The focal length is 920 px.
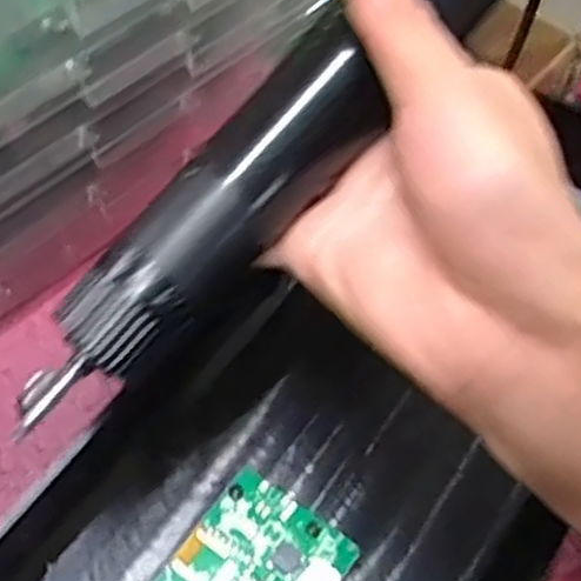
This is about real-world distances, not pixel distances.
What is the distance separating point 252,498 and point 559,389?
0.117m

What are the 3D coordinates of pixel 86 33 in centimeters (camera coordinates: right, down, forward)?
(-6.6, -8.3, 29.4)

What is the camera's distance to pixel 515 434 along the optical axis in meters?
0.247

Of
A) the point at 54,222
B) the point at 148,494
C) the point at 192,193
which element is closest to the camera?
the point at 192,193

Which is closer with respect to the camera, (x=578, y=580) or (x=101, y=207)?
(x=578, y=580)

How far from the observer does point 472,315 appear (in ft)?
0.775

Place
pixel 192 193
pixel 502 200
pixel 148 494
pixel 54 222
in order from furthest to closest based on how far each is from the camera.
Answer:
pixel 54 222, pixel 148 494, pixel 192 193, pixel 502 200

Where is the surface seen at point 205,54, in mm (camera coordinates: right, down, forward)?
(-33, -90, 351)

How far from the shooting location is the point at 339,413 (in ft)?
1.109

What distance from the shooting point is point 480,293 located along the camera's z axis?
0.235m

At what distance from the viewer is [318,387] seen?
1.118 feet

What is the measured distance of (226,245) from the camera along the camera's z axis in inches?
10.45

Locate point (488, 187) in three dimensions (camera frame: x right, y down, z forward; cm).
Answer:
(4.8, -2.5, 22.6)

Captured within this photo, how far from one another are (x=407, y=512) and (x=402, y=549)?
0.014 metres

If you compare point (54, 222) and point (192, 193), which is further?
point (54, 222)

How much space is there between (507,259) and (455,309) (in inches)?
0.81

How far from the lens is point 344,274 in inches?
10.22

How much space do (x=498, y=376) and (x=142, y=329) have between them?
0.096 meters

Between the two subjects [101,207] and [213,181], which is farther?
[101,207]

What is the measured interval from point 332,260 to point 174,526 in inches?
4.41

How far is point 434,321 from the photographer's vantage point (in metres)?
0.241

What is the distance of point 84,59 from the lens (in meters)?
0.301

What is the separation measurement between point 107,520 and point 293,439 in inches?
2.83
